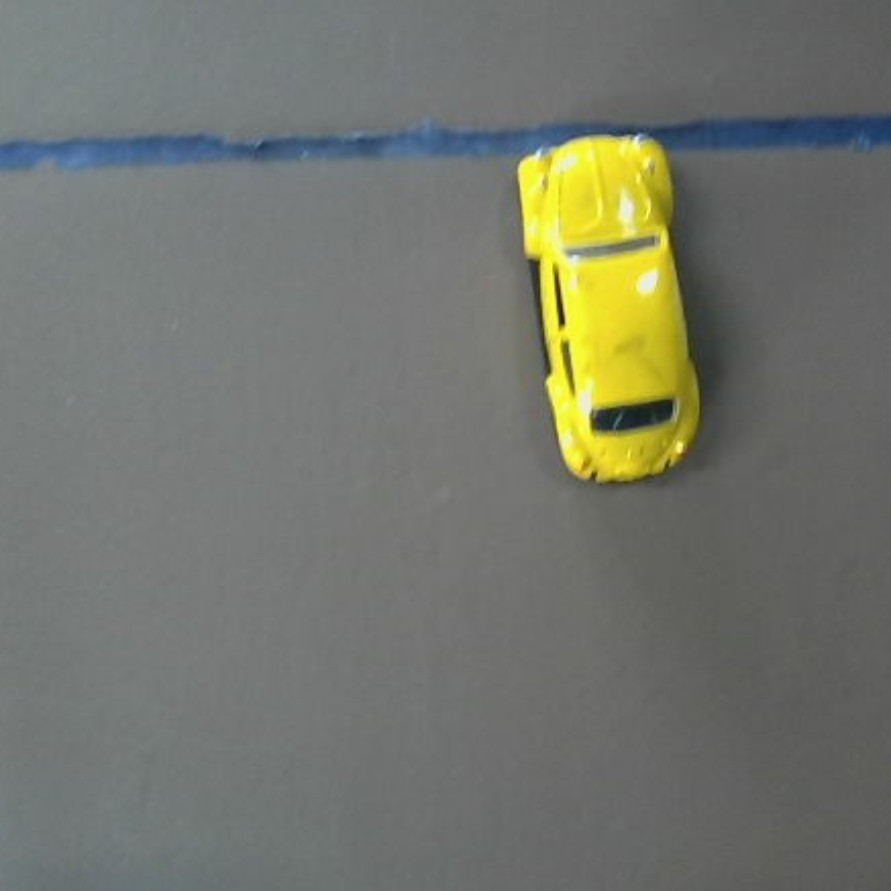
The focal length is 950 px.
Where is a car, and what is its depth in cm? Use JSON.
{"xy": [598, 190], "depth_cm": 29.2}
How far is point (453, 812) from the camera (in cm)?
32.7
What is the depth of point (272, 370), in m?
0.317
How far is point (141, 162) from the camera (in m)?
0.312
